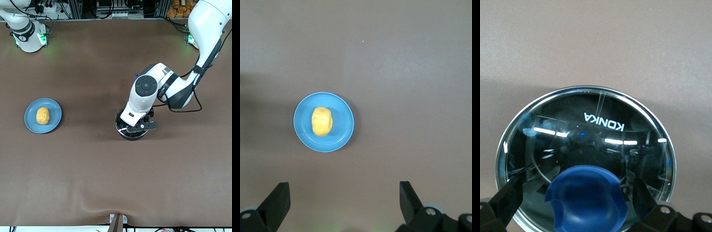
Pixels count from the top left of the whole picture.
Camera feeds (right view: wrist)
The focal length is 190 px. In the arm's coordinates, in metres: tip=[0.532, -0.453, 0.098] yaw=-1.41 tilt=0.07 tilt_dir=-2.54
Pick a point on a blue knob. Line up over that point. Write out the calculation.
Blue knob: pixel (587, 198)
Spot straight below the gripper: (577, 188)
Offset right in the picture ≈ 0.008 m
Offset up in the picture ≈ 0.009 m (measured in the arm's xy plane; from this camera angle, the point appears below the landing spot)
Picture right, in the arm's axes = (cos(yaw), sin(yaw)) = (cos(-1.41), sin(-1.41)) = (0.160, -0.987)
Picture up, in the arm's axes = (-sin(yaw), cos(yaw)) = (0.987, 0.160)
Move = offset right × picture right + offset up × picture up = 0.008 × (0.160, -0.987) + 0.009 × (0.987, 0.160) = (0.010, -0.006) m
Target = tip + move = (0.532, -0.453) + (0.010, -0.006) = (0.542, -0.459) m
Distance to move = √(0.010² + (-0.006)²) = 0.012 m
Lined up before the move (within 0.02 m)? 0.012 < 0.02, so yes
